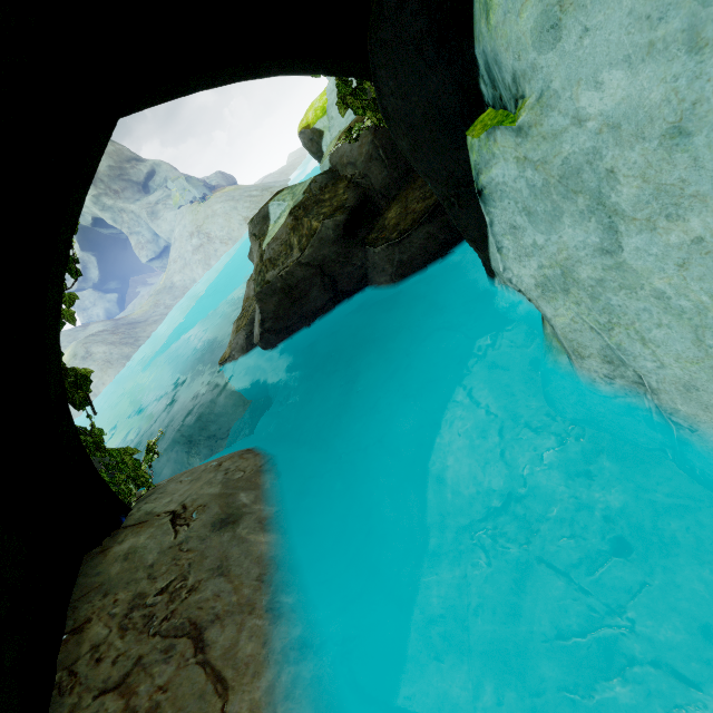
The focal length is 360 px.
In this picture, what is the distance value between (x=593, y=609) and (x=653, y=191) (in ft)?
8.81

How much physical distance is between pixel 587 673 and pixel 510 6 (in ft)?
12.0

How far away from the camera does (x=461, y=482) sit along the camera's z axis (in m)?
3.62

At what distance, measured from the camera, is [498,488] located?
339 cm

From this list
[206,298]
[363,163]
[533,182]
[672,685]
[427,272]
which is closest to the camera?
[533,182]

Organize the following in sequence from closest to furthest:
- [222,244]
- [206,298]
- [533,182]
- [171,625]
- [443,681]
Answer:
[533,182] < [443,681] < [171,625] < [206,298] < [222,244]

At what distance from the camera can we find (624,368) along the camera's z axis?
2252 mm

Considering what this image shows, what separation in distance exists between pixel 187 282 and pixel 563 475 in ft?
167

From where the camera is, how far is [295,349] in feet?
25.7

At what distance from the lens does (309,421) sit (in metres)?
5.72

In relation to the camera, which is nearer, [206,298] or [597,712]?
[597,712]

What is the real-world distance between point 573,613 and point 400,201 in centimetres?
547

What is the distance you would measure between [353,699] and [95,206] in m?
69.5

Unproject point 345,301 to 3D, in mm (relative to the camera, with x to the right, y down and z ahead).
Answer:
(-203, -1057, 6832)

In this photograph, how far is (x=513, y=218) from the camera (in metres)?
2.21

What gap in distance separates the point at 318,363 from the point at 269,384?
8.64 ft

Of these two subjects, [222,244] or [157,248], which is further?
[157,248]

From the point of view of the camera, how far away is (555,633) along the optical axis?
2.49 meters

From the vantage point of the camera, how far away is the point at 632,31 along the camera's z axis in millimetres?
1203

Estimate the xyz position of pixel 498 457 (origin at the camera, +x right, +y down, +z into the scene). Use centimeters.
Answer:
(140, 99, 351)

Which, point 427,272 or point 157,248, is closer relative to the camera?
point 427,272

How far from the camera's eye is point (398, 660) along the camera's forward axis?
8.71 feet

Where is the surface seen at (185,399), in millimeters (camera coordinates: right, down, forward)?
(-13446, 3373, 28031)
